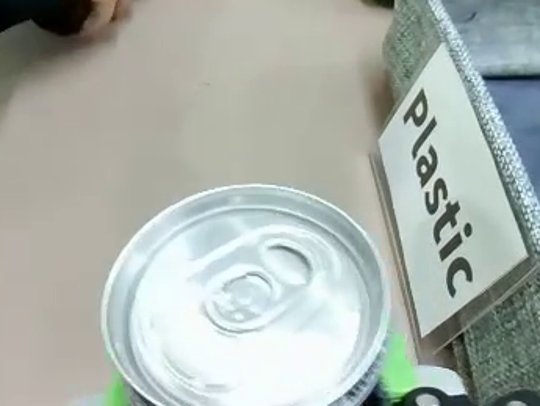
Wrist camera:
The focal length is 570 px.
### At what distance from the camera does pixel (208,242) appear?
11.8 cm.

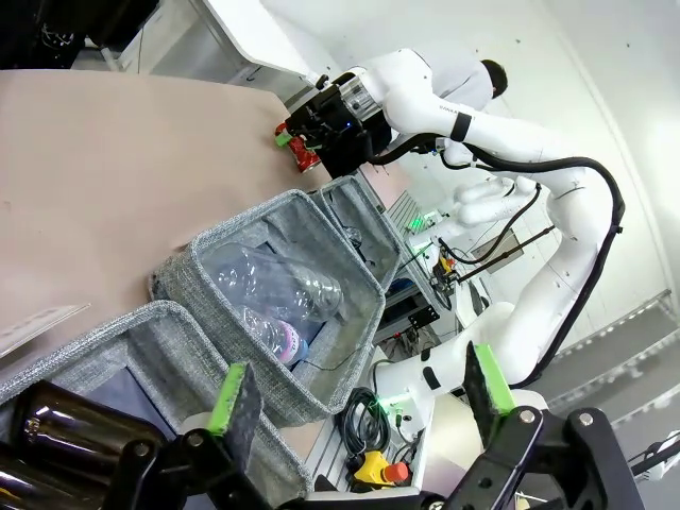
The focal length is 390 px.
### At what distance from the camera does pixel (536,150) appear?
59.4 cm.

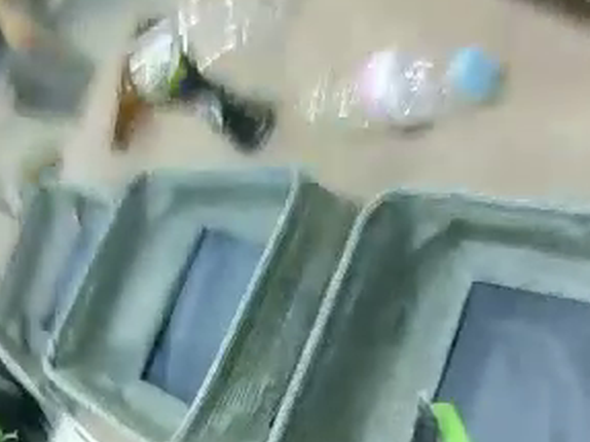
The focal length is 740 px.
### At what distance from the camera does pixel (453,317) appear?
46.3 cm.

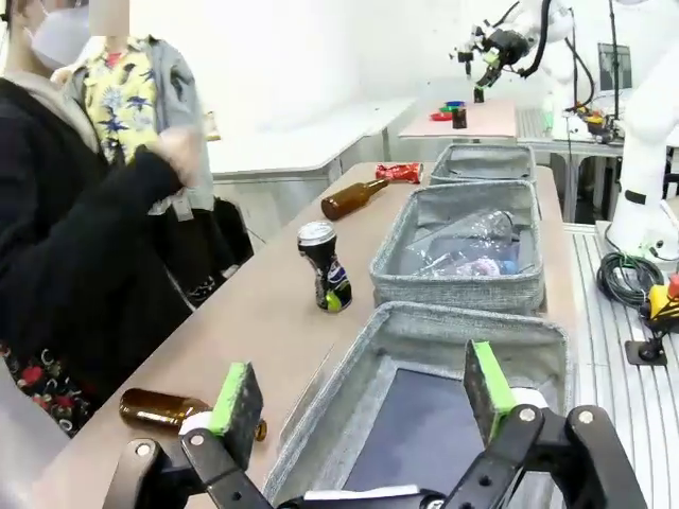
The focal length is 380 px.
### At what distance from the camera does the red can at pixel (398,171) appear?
97.3 cm.

